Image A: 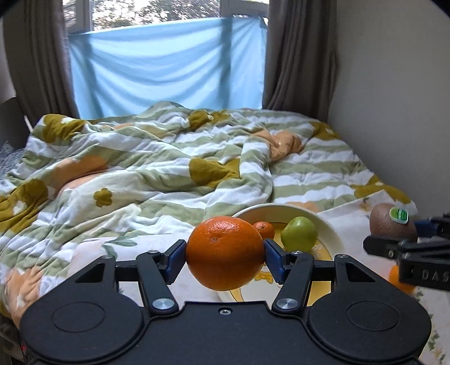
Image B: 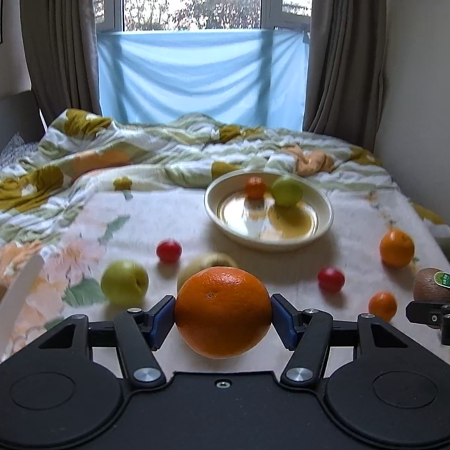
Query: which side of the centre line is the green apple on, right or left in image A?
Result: Right.
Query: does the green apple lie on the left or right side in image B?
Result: Left.
